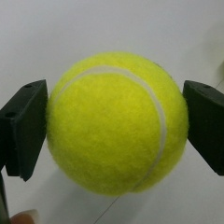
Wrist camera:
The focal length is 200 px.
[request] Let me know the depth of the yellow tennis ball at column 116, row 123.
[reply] Roughly 8 cm
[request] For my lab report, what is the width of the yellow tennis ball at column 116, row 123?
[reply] Roughly 7 cm
